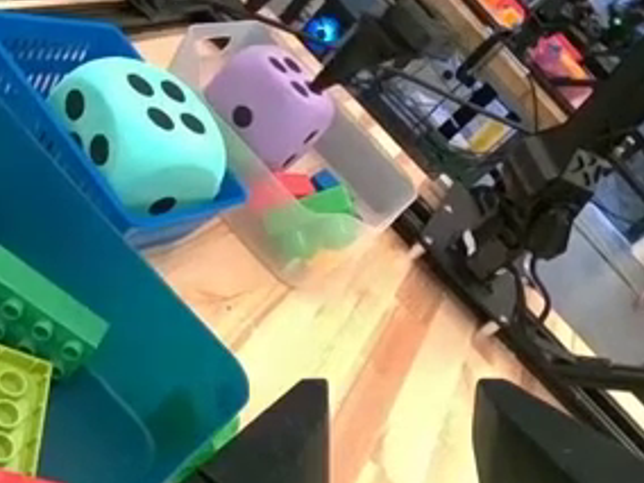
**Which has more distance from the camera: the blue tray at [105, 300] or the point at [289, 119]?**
The point at [289, 119].

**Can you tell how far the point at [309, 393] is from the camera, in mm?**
98mm.

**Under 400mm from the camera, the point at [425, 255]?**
No.

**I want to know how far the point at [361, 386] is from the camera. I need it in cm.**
52.5cm.

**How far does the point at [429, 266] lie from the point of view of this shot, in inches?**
28.9in.

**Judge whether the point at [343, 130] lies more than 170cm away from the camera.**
No.

